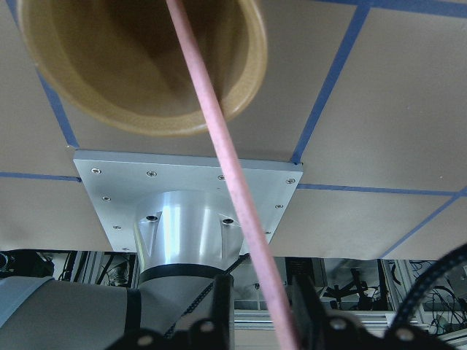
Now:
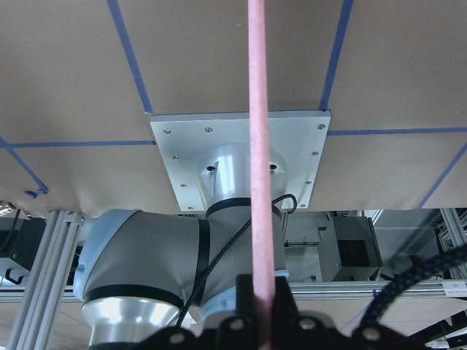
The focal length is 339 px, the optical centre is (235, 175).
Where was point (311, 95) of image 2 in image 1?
[284, 146]
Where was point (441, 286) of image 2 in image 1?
[384, 318]
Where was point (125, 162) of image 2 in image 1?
[42, 197]
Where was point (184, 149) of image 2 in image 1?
[119, 191]
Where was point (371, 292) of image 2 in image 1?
hidden
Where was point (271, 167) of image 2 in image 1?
[227, 221]
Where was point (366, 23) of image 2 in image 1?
[363, 75]
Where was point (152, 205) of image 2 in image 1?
[77, 242]
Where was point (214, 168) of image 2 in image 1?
[156, 218]
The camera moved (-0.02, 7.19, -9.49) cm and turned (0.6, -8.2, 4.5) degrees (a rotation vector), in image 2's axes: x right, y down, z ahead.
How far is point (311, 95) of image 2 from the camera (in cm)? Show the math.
Match in image 1: (284, 146)
Lens distortion: small
Corrected for the turn = (284, 146) rotated by (-0.6, 8.2, -4.5) degrees = (332, 143)
Disparity in y = 143 - 95 = 48 px
Pixels from centre = 143 - 175 = -32 px
Depth = (focal length · move down - pixels from centre · move ahead) / disparity = (339 · 7.19 - (-32) · (-9.49)) / 48 = (2437.41 - 303.68) / 48 = 2133.73 / 48 = 44.5 cm
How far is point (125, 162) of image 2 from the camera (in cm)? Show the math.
Match in image 1: (42, 197)
Lens distortion: small
Corrected for the turn = (42, 197) rotated by (-0.6, 8.2, -4.5) degrees = (104, 211)
Disparity in y = 211 - 162 = 49 px
Pixels from centre = 211 - 175 = 36 px
Depth = (focal length · move down - pixels from centre · move ahead) / disparity = (339 · 7.19 - 36 · (-9.49)) / 49 = (2437.41 - (-341.64)) / 49 = 2779.05 / 49 = 56.7 cm
